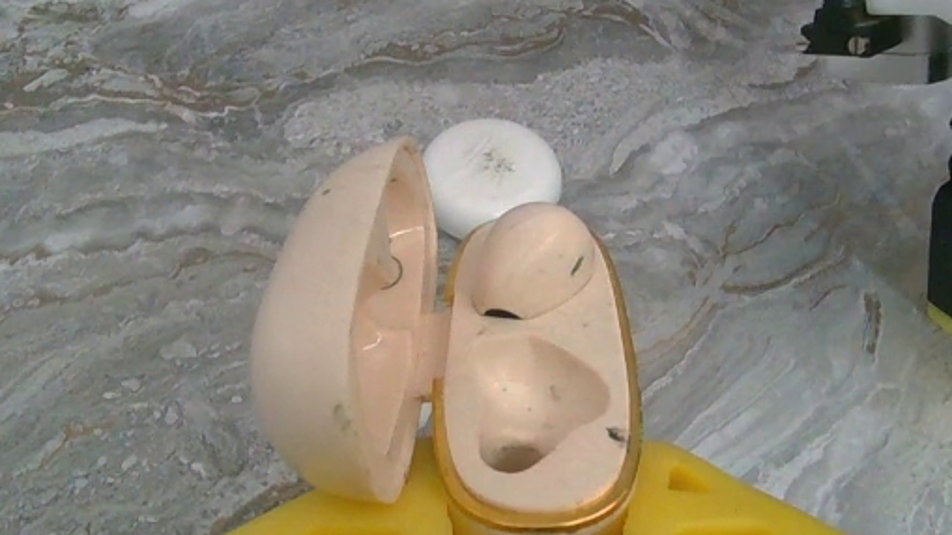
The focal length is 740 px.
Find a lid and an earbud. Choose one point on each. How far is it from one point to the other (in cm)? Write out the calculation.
Lid: at (348, 348), depth ≈ 6.6 cm
Earbud: at (535, 262), depth ≈ 8.3 cm
Gap across the image ≈ 1.9 cm
Depth gap = 8.3 − 6.6 = 1.7 cm
Straight-line distance = √(gap across the image² + depth gap²) = √(1.9² + 1.7²) = 2.5 cm
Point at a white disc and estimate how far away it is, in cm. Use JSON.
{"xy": [489, 169], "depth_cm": 24.6}
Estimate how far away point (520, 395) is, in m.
0.080
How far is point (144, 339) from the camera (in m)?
0.224
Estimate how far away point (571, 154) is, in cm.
28.1
